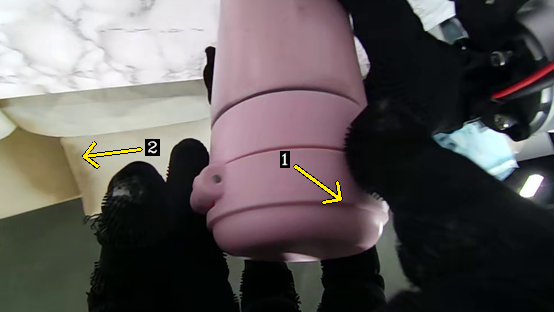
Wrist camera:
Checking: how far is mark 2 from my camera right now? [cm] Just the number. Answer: 53.2
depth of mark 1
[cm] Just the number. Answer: 8.3
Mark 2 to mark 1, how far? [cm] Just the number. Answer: 57.3
